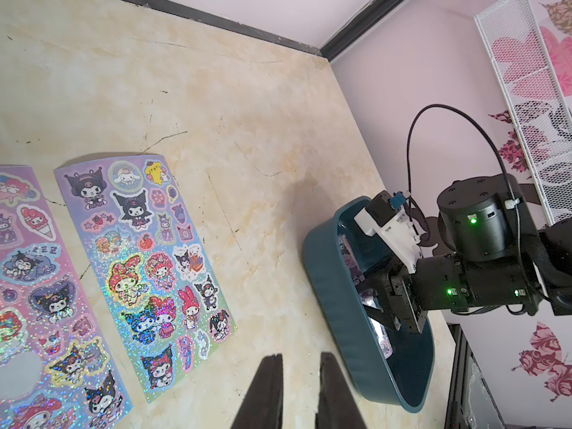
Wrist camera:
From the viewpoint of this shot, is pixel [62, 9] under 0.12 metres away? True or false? false
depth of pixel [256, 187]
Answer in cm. about 36.1 centimetres
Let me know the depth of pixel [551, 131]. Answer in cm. about 54.5 centimetres
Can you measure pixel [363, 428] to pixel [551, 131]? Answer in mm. about 719 millimetres
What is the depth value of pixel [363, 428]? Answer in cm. about 6.6 centimetres
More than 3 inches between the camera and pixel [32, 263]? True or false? true
